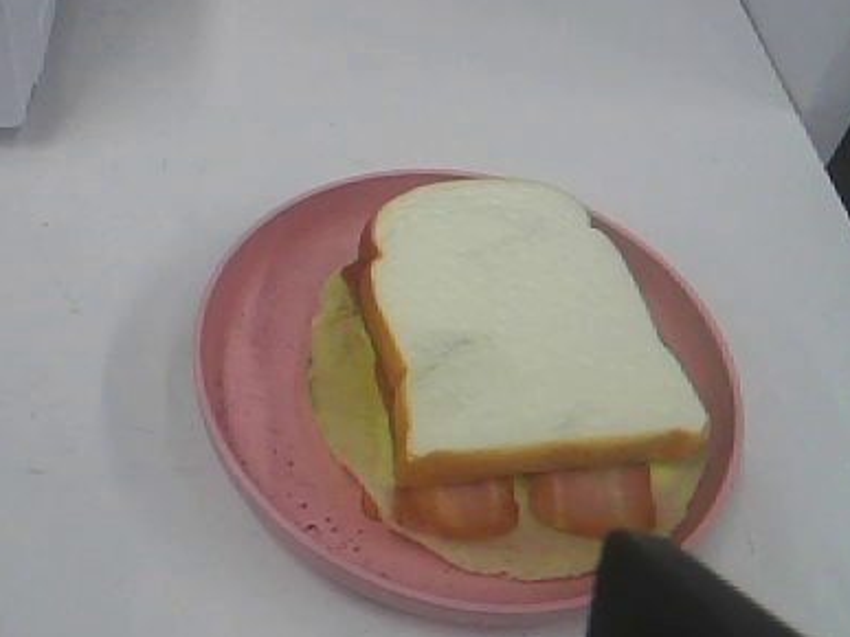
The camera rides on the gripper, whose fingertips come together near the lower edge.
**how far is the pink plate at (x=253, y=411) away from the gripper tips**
around 31 cm

